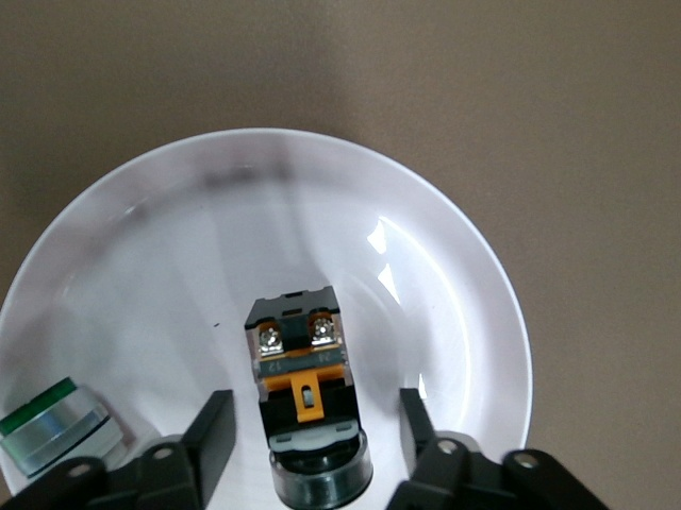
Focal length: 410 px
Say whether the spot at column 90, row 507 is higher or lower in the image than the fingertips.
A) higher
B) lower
B) lower
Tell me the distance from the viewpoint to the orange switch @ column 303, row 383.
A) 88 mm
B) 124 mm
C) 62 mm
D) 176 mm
B) 124 mm
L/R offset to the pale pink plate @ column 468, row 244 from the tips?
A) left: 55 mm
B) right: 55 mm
B) right: 55 mm
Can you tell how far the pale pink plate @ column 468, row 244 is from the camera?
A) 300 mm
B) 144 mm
B) 144 mm
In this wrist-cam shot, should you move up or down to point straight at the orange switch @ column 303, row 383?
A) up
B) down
A) up
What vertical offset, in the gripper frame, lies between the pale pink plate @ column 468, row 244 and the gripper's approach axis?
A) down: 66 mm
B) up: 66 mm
B) up: 66 mm
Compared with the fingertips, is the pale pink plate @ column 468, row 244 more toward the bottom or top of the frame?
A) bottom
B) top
B) top
